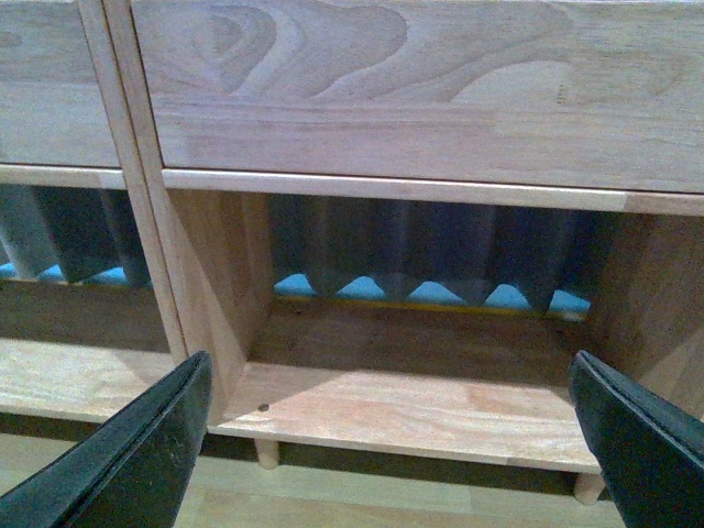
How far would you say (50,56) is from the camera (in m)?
0.34

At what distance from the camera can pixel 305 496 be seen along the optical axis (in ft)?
2.17

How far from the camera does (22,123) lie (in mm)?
377

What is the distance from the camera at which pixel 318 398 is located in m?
0.62

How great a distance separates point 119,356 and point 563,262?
2.433ft

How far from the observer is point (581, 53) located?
29.8 cm

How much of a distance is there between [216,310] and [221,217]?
4.59 inches

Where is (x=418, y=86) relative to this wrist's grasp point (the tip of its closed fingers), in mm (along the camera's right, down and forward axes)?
(41, -157, 221)

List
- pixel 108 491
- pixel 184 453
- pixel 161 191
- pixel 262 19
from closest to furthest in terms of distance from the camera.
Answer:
pixel 108 491 → pixel 184 453 → pixel 262 19 → pixel 161 191

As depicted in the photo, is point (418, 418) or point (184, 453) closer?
point (184, 453)

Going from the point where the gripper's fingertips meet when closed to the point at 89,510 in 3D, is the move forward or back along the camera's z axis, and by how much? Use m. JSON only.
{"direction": "back", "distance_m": 0.039}

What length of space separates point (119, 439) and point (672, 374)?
63.7 centimetres

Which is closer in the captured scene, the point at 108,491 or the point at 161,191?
the point at 108,491

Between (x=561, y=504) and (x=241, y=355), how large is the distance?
531 millimetres

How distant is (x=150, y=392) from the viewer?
0.08 m

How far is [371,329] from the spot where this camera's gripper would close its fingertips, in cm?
68.3

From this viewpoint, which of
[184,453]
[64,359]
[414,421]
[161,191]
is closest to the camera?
[184,453]

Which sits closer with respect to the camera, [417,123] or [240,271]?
[417,123]

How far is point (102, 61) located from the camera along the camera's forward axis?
1.109ft

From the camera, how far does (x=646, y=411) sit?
7.8 centimetres

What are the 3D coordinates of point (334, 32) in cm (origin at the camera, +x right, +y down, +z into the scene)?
(-1.2, -16.7, 30.7)

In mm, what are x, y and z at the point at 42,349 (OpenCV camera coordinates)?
(-509, 132, 713)

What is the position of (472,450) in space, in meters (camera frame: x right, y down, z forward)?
(0.153, 0.230, 0.553)

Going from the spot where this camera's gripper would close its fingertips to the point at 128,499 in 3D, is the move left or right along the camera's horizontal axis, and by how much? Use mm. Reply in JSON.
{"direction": "left", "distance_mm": 44}

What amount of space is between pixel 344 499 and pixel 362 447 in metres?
0.15

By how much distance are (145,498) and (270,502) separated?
66.2 centimetres

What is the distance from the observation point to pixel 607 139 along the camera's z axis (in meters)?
0.33
